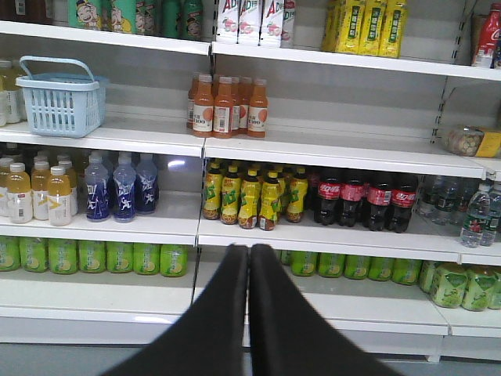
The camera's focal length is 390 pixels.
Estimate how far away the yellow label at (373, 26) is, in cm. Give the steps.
Physical span ≈ 5.6 cm
Edge pixels: (363, 25), (381, 28)
Span in the image = √((381 − 363)² + (28 − 25)²) = 18 px
Depth = focal length × physical span / span in the image = 390 × 5.6 / 18 = 121.3 cm
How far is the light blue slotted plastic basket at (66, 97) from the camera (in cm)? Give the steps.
Physical span ≈ 24.3 cm
Edge pixels: (23, 94), (105, 100)
Span in the image = √((105 − 23)² + (100 − 94)²) = 82 px
Depth = focal length × physical span / span in the image = 390 × 24.3 / 82 = 115.6 cm
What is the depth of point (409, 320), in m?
1.339
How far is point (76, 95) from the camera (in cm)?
105.4
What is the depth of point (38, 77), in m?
1.156
